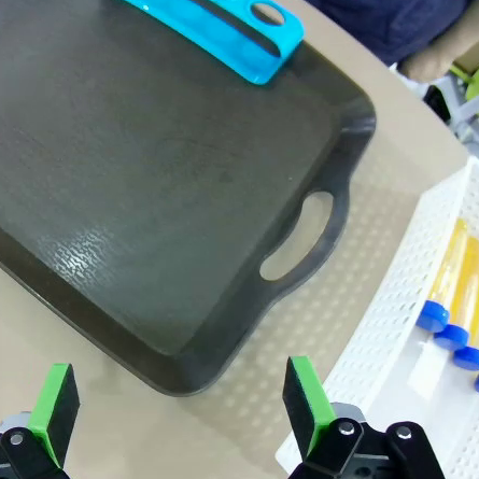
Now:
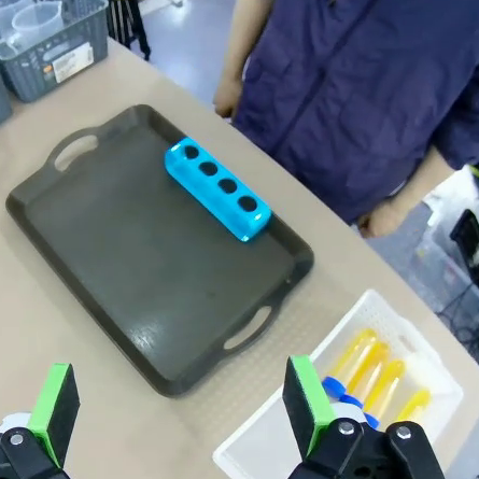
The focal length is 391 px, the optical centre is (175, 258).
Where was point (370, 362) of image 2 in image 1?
[466, 272]
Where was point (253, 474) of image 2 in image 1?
hidden
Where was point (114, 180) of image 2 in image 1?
[15, 14]
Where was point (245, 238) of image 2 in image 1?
[261, 79]
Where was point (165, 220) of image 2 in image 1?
[113, 60]
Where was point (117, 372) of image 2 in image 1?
[71, 359]
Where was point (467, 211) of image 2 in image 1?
[433, 88]
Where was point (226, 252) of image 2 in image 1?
[232, 105]
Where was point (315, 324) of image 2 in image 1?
[386, 217]
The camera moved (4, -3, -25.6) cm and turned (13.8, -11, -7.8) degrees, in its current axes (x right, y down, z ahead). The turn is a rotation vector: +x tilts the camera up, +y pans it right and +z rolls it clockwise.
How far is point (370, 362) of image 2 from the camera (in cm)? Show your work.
Match in image 1: (466, 272)
Lens distortion: too large to triangulate
Depth ≈ 46.6 cm
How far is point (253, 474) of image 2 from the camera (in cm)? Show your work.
Match in image 1: hidden, so can't triangulate
Depth ≈ 44.4 cm
